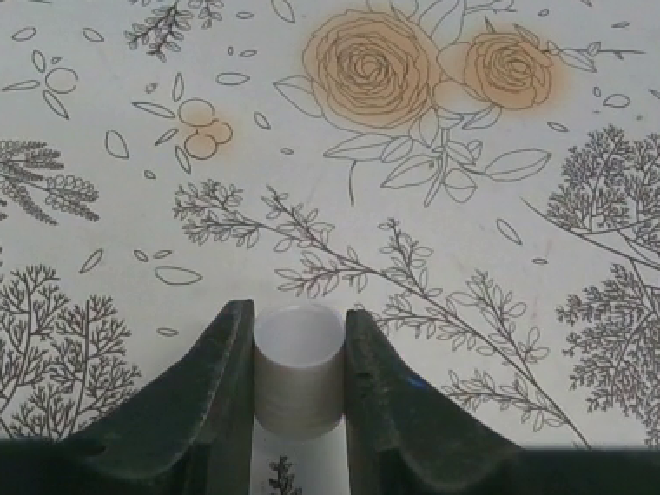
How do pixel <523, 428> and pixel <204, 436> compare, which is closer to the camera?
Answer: It's pixel <204, 436>.
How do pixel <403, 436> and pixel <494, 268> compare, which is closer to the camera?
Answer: It's pixel <403, 436>.
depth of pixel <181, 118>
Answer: Estimated at 18.0 centimetres.
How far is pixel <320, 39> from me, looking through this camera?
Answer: I'd estimate 19.4 centimetres.
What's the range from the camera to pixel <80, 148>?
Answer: 17.3 centimetres from the camera.
